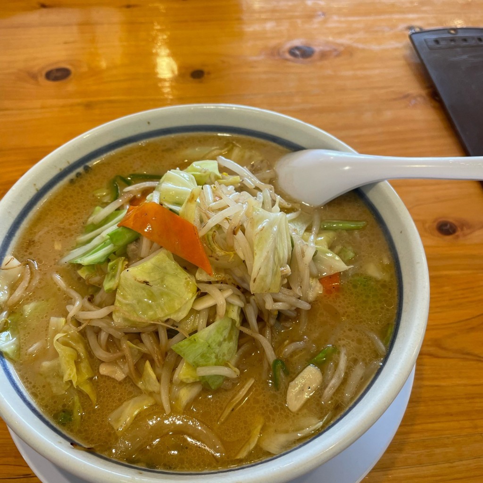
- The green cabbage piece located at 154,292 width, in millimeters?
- Approximately 39 millimeters.
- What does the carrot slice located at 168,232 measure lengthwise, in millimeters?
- Approximately 48 millimeters.
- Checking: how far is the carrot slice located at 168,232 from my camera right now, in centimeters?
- Approximately 27.1 centimeters.
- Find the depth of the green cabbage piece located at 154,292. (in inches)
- Approximately 10.4 inches.
